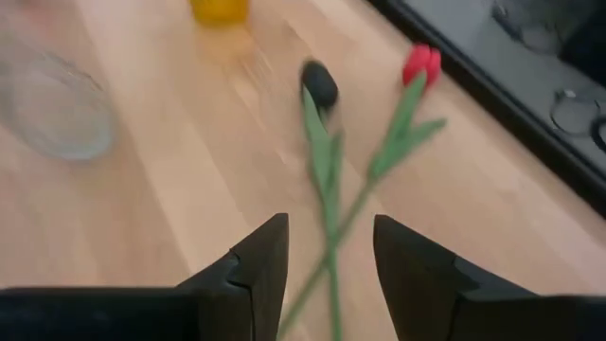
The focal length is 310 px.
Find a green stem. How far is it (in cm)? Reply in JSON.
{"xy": [344, 231], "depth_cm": 21.7}
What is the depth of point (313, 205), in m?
0.226
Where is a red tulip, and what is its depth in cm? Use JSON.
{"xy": [423, 61], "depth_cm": 27.9}
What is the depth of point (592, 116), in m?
1.627
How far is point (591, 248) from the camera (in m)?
0.231
